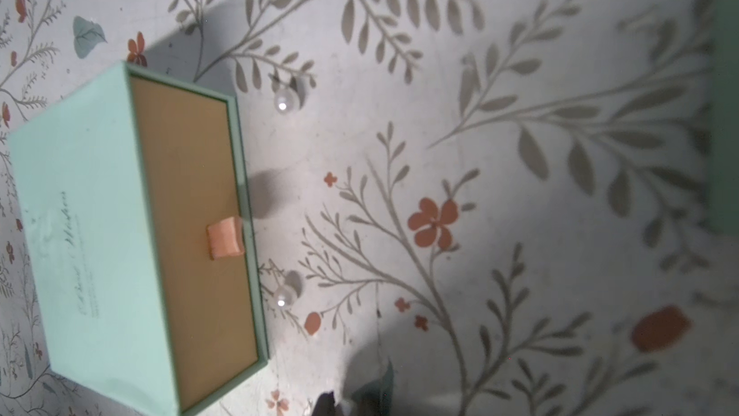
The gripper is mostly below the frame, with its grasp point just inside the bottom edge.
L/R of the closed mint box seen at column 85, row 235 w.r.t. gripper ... left
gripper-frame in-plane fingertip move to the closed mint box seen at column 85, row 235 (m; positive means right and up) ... -0.085, 0.046
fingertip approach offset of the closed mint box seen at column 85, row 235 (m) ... 0.023
